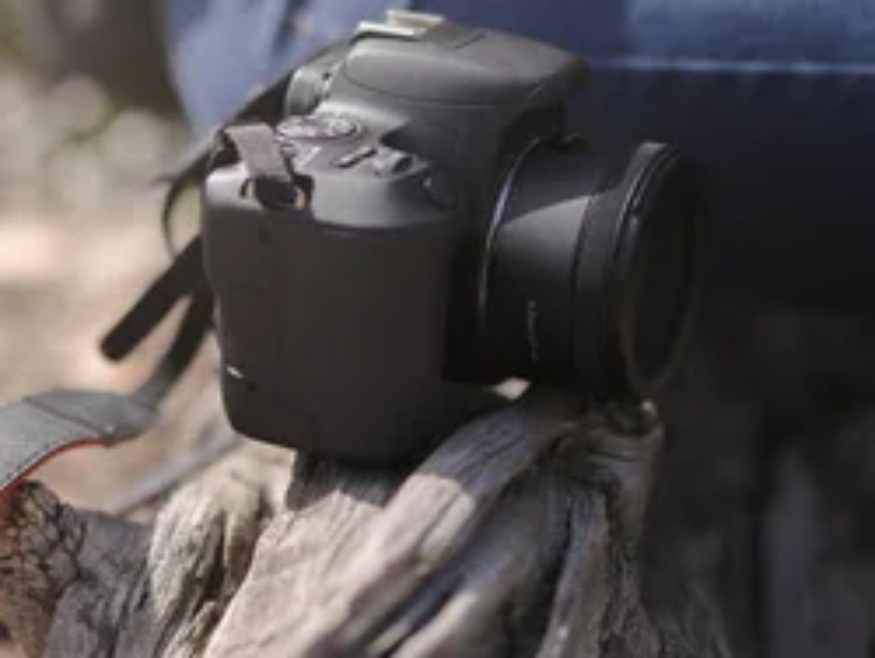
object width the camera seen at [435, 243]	131 millimetres
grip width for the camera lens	62 millimetres
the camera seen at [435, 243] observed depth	607 millimetres
